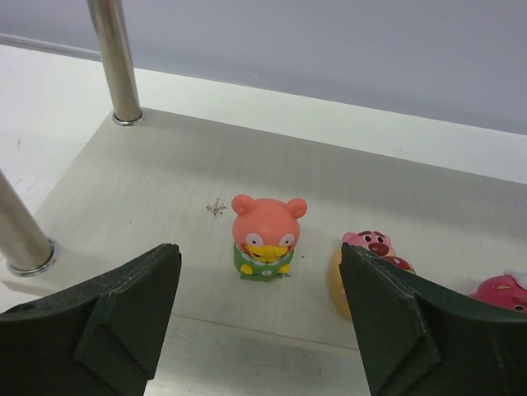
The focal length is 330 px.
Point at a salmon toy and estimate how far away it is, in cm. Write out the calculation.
Location: (266, 228)
Endpoints: (233, 236), (297, 240)
Span in the image = sqrt((297 - 233)^2 + (240 - 236)^2) = 64 px
Real span ≈ 3.9 cm
Depth = focal length * real span / span in the image = 330 * 3.9 / 64 = 20.1 cm
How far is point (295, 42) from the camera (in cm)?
45.4
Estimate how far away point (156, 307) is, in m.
0.12
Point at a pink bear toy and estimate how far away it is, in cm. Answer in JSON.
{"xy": [504, 290], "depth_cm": 18.9}
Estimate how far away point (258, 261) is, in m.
0.20
